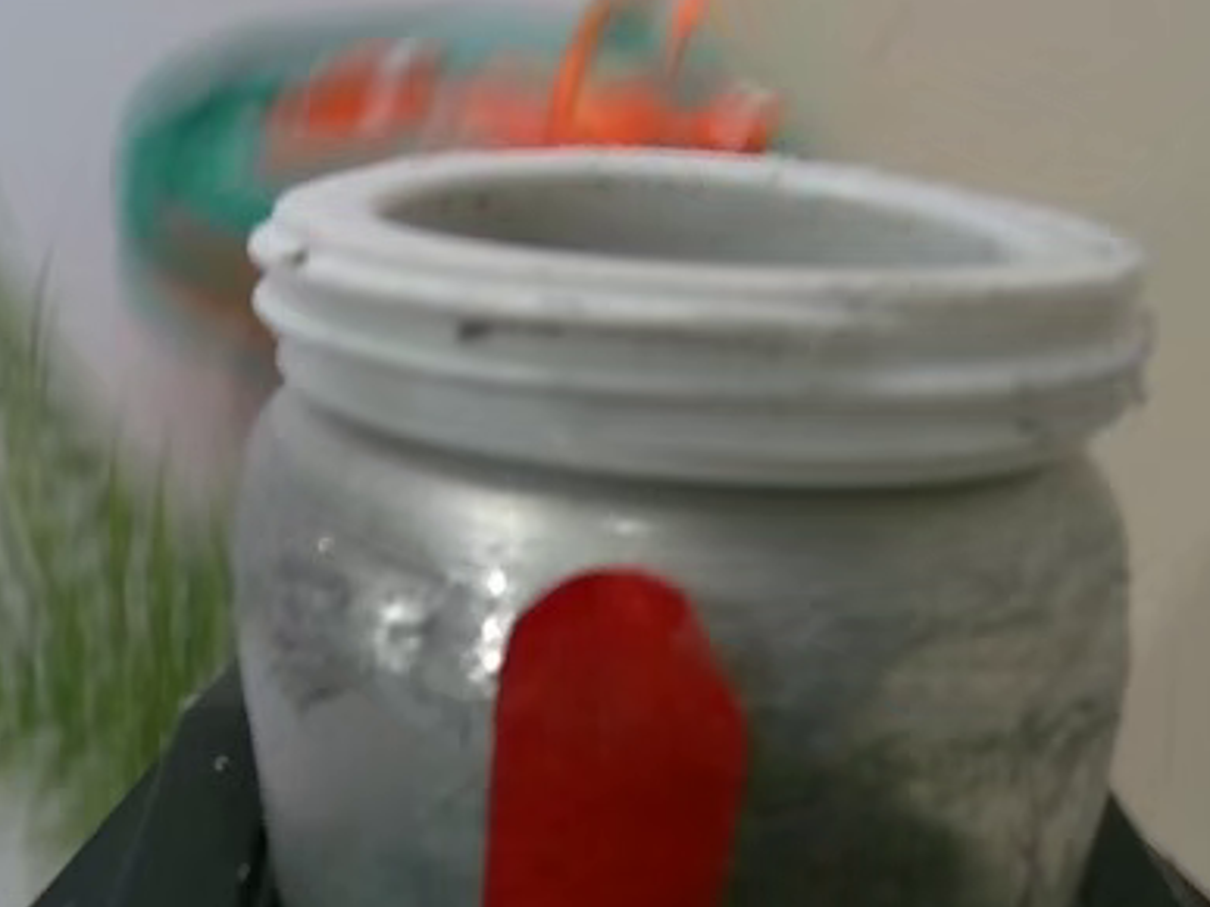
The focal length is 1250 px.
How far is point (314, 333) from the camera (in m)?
0.059
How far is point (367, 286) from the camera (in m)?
0.056
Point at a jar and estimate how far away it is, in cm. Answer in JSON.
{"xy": [867, 548], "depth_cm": 5.6}
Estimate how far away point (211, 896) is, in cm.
6.3
